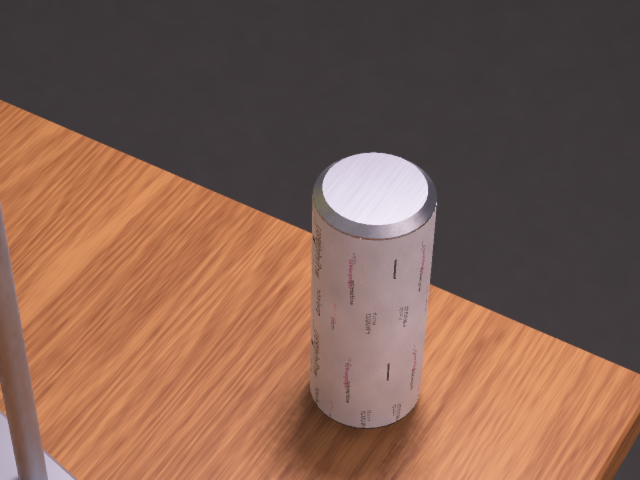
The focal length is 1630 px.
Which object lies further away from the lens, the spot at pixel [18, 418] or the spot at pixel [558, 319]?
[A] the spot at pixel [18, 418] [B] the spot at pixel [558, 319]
B
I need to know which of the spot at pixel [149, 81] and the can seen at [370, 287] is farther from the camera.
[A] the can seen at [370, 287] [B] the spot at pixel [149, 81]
B
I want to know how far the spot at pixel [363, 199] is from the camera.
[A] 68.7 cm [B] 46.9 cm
A
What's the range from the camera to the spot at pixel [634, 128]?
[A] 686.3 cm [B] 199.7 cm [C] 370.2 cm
B
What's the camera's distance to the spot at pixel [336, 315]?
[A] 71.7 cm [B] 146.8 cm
A
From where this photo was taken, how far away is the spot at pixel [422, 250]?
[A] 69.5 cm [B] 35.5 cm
A
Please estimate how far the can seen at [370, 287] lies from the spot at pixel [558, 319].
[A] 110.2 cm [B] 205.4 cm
A
